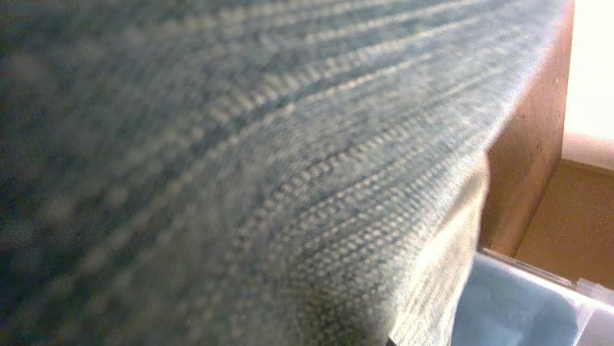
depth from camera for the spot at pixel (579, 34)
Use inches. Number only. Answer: 15.3
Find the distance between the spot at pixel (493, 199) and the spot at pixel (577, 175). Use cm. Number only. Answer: 79.1
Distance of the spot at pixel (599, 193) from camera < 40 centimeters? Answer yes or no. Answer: No.
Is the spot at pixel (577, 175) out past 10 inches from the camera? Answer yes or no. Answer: Yes.
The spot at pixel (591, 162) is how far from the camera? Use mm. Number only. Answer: 831
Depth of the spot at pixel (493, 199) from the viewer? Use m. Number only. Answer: 0.370
